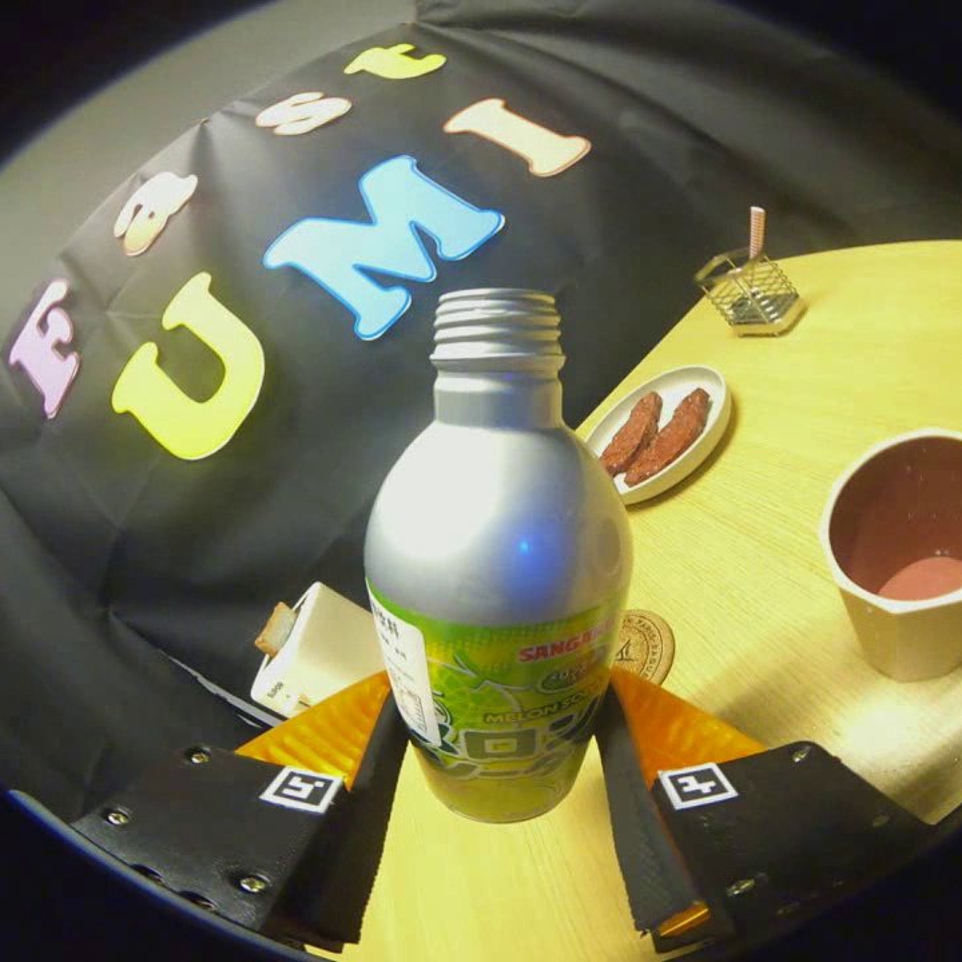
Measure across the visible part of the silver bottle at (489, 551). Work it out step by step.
Physical size ≈ 5.8 cm
Endpoints: (368, 525), (629, 583)
Size in the image = √((629 - 368)² + (583 - 525)²) = 267 px
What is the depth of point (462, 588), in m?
0.079
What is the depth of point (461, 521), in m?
0.080
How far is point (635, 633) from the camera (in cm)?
31.2
